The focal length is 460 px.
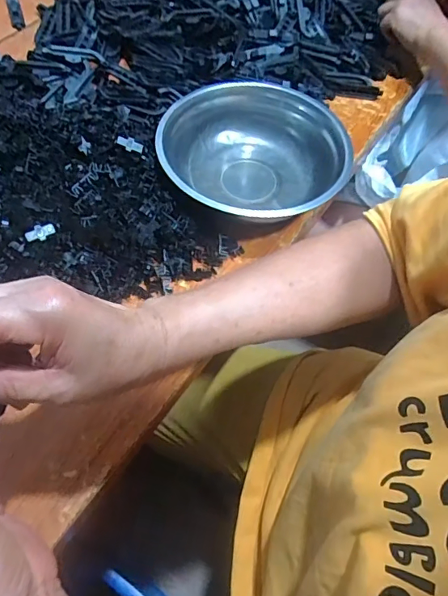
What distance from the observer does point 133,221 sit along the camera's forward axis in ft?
1.477

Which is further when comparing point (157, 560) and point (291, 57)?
point (157, 560)

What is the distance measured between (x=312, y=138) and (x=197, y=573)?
0.783m

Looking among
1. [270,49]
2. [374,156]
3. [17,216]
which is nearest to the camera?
[17,216]

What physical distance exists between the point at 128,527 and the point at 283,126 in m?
0.750

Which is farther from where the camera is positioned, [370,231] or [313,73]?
[313,73]

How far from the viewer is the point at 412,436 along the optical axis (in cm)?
26.3

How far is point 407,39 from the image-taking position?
0.647 meters

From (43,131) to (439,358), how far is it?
1.393 ft

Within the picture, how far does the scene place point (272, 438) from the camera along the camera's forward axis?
0.490 m

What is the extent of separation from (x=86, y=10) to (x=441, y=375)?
2.107 ft

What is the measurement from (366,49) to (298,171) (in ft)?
0.889

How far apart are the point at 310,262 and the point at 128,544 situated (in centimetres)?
74.4

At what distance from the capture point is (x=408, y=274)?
325 millimetres

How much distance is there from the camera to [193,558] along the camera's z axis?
0.871 metres

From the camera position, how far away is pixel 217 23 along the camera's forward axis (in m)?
0.636

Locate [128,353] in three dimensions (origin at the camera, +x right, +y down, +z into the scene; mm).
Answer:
(-56, 32, 271)

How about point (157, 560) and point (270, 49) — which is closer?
point (270, 49)

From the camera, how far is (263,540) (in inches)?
17.96

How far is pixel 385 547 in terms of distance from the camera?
0.834ft

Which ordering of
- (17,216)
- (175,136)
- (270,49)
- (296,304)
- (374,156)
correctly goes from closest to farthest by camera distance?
(296,304), (17,216), (175,136), (270,49), (374,156)

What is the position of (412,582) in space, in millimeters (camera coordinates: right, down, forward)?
(96, 145, 235)

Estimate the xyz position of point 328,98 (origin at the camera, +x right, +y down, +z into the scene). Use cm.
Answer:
(14.3, -27.3, 63.2)
